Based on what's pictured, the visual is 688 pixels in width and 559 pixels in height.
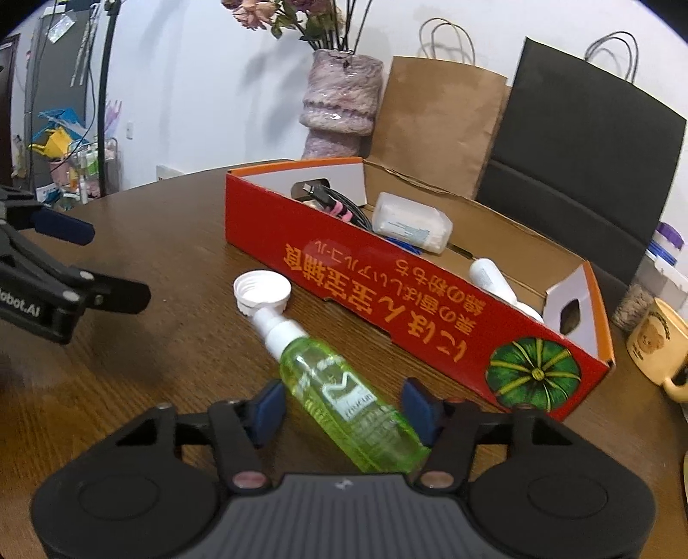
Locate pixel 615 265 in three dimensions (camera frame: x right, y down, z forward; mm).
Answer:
(365, -61, 314)

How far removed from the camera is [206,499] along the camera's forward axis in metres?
0.05

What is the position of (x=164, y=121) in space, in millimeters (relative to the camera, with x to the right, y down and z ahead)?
(-700, -735, 933)

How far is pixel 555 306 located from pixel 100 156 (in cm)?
102.4

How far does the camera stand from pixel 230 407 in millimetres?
91

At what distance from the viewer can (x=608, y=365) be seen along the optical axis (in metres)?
0.14

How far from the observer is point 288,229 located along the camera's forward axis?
240 mm

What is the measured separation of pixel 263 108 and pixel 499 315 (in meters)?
0.79

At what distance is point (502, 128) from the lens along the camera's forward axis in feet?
1.11

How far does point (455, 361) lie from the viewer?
201 millimetres

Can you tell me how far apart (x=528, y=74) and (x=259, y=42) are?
26.83 inches

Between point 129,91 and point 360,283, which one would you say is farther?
point 129,91

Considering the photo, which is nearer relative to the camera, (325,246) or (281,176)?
(325,246)

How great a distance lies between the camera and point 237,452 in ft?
0.22

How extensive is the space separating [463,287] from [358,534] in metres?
0.16

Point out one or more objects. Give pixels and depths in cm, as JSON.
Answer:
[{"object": "green spray bottle", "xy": [344, 387], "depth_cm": 13.3}, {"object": "red cardboard box", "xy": [387, 310], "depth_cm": 21.7}]

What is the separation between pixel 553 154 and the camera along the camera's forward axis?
0.32 metres

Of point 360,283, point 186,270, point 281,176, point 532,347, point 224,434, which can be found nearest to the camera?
point 224,434
